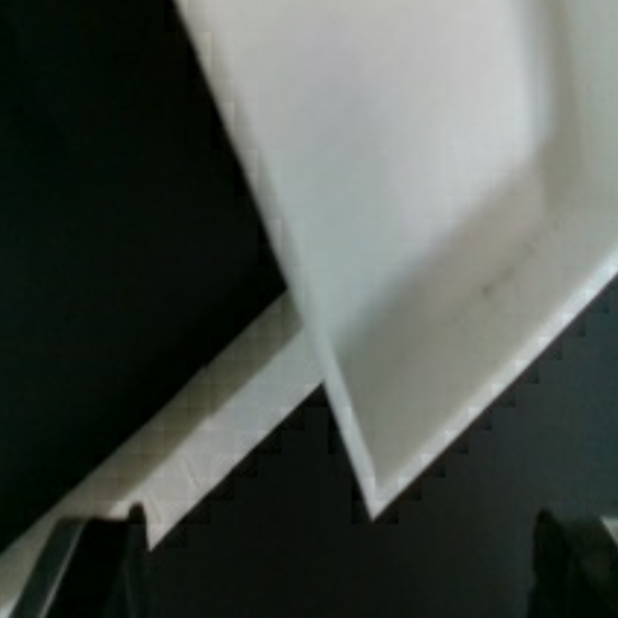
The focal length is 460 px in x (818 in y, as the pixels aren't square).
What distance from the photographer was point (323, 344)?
0.23 meters

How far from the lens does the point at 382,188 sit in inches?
9.53

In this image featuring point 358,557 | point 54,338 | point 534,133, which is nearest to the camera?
point 54,338

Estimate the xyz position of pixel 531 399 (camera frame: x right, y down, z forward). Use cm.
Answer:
(14.7, 3.4, 30.7)

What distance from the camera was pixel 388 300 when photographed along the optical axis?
257mm

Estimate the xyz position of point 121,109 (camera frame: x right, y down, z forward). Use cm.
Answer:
(-8.2, -4.9, 20.4)

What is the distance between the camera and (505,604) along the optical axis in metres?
0.35

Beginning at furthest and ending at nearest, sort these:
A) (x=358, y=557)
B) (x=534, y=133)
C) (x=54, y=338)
(x=358, y=557) → (x=534, y=133) → (x=54, y=338)

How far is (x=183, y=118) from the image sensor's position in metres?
0.21

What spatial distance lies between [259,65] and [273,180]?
0.03m

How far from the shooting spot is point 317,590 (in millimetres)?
294

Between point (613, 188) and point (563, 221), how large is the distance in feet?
0.11

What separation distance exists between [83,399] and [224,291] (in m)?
0.07

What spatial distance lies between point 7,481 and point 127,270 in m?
0.09

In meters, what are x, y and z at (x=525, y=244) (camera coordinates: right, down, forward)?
(0.128, -0.021, 0.274)

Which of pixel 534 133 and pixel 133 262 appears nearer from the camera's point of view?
pixel 133 262

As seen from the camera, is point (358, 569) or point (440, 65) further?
point (358, 569)

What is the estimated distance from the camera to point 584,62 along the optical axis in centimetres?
25.5

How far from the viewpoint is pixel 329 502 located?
0.923ft

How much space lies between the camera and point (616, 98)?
263 millimetres

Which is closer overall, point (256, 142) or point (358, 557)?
point (256, 142)

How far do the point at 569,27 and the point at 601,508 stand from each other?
8.42 inches

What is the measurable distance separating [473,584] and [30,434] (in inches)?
11.18
